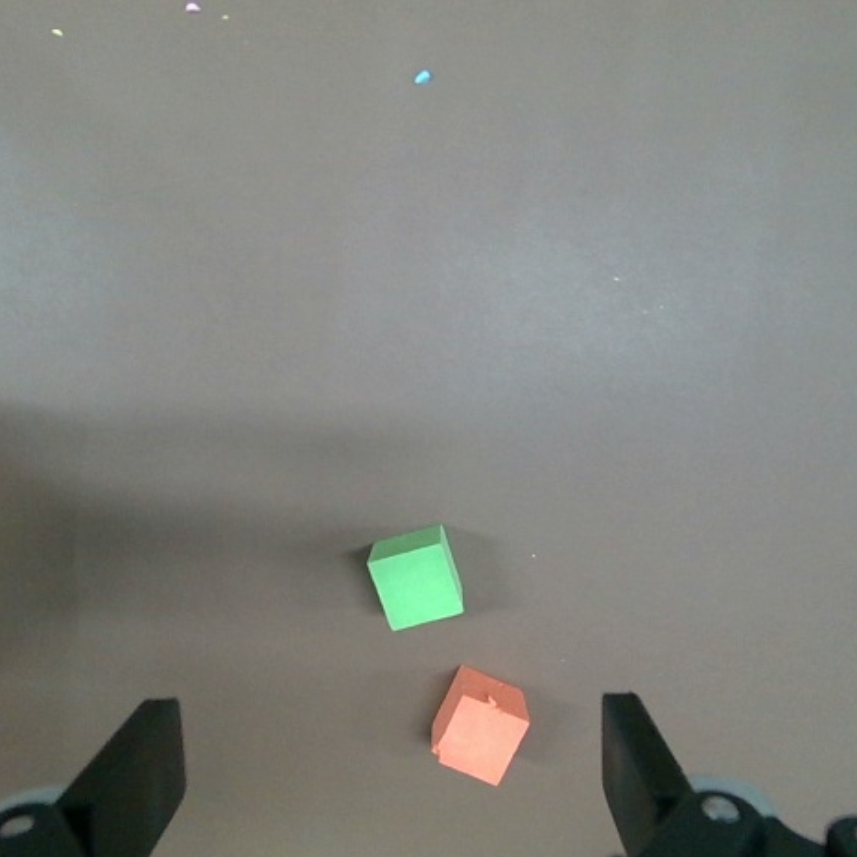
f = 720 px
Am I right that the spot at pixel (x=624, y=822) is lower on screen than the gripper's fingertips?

Yes.

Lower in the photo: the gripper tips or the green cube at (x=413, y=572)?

The gripper tips.

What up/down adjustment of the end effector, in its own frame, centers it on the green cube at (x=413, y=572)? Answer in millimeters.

83 millimeters down.

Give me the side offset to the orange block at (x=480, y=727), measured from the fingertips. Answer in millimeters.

46 millimeters to the right.

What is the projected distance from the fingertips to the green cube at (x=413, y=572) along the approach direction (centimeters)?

About 38.3 centimeters.

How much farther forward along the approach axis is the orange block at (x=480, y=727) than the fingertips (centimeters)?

About 38.4 centimeters.

